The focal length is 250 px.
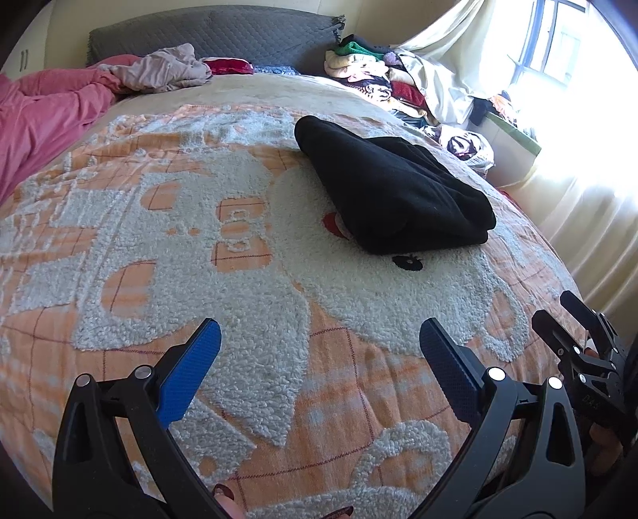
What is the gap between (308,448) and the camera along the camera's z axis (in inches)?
4.03

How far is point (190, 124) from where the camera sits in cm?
37.2

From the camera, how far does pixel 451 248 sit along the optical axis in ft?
0.816

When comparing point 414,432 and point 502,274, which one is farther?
point 502,274

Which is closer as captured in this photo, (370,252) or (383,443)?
(383,443)

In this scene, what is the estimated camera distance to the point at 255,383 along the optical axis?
0.119m

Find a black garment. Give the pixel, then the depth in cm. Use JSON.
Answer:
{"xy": [394, 196], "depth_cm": 19.0}

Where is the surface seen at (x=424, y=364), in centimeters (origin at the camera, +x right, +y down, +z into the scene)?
(7.5, 7.8, 15.0)

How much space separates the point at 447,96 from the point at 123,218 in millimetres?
2043

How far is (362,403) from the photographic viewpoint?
126mm

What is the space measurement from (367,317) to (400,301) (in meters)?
0.036

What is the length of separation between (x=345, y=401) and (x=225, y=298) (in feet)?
0.328

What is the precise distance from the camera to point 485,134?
1.440 m

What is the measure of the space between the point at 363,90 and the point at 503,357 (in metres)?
1.688

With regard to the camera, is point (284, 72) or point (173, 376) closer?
point (173, 376)

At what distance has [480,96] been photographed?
1.333m

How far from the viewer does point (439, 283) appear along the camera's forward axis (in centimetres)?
20.8

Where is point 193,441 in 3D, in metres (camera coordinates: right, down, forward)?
(-0.065, 0.098, 0.088)
